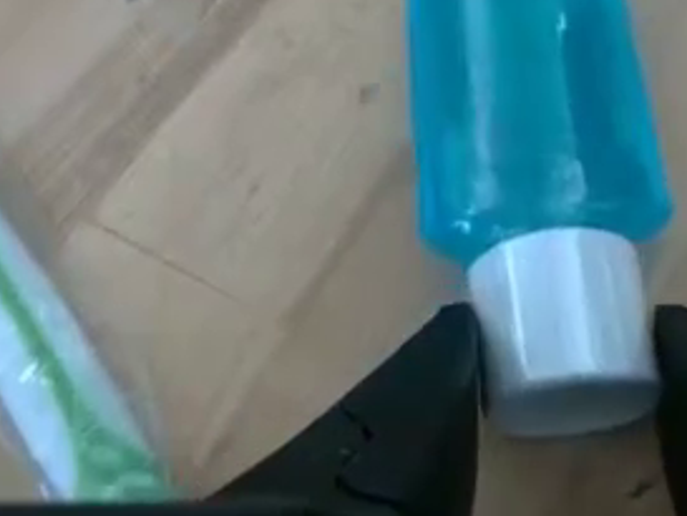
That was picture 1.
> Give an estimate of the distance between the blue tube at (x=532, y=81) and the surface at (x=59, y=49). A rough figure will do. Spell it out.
one hundred ten millimetres
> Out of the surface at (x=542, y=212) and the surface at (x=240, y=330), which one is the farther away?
the surface at (x=240, y=330)
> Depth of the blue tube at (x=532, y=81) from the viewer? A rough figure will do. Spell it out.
one hundred nine millimetres
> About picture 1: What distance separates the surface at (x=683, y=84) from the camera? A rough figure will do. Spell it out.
one hundred twenty-seven millimetres
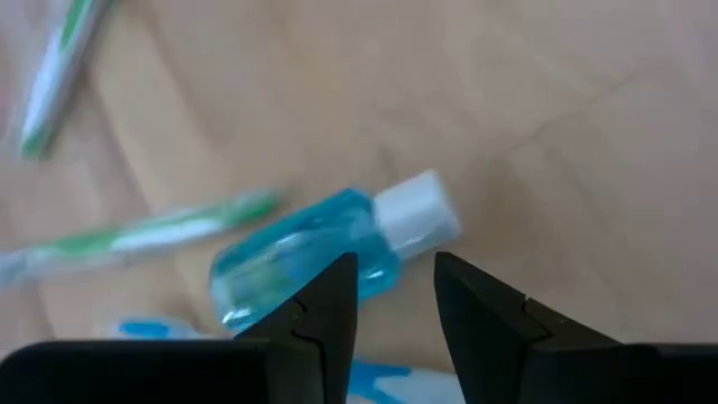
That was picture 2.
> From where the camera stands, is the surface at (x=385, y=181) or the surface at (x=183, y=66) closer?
the surface at (x=385, y=181)
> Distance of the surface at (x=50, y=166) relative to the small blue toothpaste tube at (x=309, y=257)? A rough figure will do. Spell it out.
one hundred seventy-one millimetres
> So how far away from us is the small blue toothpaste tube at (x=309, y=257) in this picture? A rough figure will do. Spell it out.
one hundred eighteen millimetres
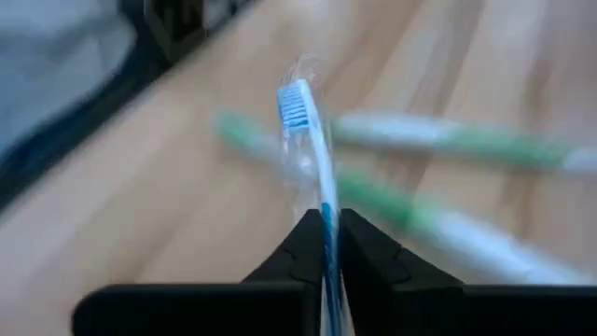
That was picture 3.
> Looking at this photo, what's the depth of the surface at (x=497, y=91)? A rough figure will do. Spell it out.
one hundred seventy-five millimetres
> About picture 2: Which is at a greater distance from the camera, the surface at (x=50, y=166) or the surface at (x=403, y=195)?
the surface at (x=50, y=166)
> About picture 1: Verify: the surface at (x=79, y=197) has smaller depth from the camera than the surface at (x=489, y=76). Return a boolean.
false
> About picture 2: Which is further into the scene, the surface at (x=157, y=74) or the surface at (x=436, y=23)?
the surface at (x=157, y=74)
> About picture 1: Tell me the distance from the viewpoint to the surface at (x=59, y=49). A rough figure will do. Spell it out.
one hundred seventy-eight millimetres
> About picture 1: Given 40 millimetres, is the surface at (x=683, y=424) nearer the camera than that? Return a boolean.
false
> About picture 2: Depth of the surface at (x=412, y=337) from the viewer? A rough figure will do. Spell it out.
one hundred twenty-five millimetres
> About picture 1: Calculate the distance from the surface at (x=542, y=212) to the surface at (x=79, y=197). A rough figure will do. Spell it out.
ninety millimetres
